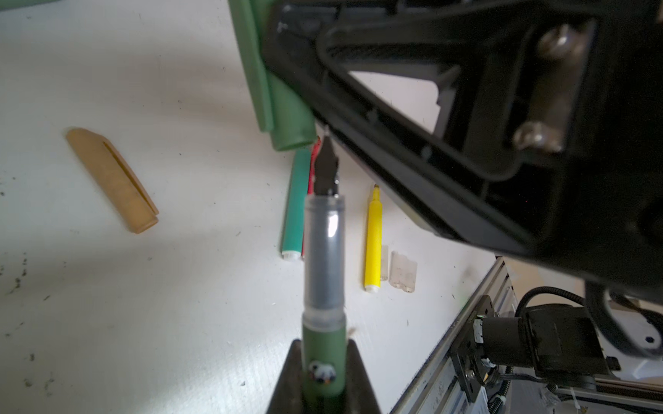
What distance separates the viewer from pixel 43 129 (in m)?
0.124

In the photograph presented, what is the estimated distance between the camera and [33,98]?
0.125 m

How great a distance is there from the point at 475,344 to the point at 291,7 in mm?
461

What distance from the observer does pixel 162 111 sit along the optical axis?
166 millimetres

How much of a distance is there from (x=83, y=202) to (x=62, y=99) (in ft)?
0.178

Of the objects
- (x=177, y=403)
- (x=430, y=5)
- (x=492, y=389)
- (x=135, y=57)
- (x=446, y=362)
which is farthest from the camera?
(x=492, y=389)

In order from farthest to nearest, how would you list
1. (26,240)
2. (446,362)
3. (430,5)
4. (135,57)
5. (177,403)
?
(446,362) → (135,57) → (177,403) → (26,240) → (430,5)

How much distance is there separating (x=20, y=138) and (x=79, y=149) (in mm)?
22

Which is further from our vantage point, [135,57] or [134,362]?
[135,57]

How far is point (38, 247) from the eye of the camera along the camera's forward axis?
11.3cm

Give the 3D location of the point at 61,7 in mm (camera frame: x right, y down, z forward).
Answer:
(-155, -107, 142)

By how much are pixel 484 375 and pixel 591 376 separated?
115 millimetres

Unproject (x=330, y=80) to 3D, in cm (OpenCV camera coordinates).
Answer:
(0.0, -3.1, 6.8)

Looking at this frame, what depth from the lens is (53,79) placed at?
0.132 m

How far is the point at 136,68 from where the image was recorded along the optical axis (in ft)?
0.531

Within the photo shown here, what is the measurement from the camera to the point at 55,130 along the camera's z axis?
127 mm

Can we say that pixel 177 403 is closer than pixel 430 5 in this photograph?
No

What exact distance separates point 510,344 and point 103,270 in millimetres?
467

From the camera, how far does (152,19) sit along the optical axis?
17.7 centimetres

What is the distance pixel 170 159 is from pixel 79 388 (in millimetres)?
118

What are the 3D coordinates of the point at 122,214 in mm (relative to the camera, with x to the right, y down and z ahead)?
(-112, 4, 134)

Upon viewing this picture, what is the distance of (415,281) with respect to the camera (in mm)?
336

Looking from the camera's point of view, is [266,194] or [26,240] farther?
[266,194]
